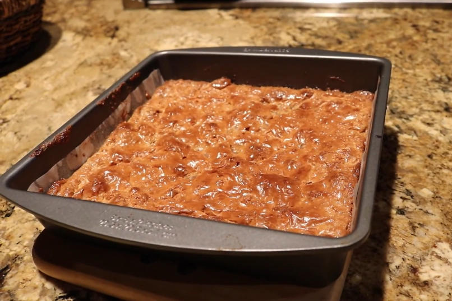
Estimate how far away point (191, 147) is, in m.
0.35
